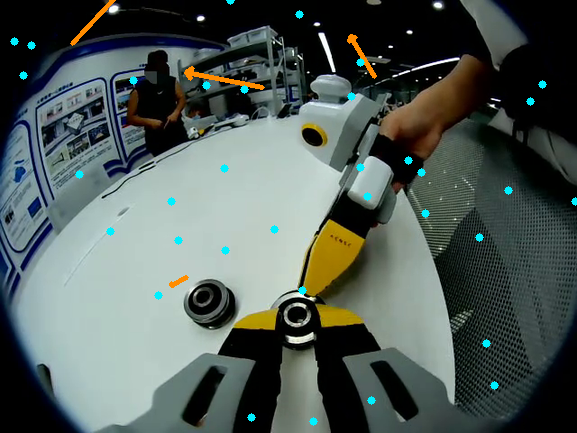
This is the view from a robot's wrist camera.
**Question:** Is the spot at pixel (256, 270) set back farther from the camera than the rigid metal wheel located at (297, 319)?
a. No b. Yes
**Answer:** b

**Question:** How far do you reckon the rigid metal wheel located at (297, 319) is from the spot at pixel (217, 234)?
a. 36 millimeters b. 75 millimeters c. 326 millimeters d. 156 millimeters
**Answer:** d

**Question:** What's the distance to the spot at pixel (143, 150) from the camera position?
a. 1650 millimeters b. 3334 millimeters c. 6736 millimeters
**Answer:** a

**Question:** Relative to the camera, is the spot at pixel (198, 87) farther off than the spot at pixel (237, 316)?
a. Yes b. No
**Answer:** a

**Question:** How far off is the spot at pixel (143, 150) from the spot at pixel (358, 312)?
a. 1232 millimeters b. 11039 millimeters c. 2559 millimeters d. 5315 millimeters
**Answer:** c

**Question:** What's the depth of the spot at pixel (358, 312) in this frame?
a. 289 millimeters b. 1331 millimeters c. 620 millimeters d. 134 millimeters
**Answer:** d

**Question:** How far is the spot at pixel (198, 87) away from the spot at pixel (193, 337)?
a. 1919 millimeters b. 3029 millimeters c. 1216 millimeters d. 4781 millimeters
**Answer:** b

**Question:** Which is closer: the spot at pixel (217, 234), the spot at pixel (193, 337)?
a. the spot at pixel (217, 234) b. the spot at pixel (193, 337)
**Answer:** b

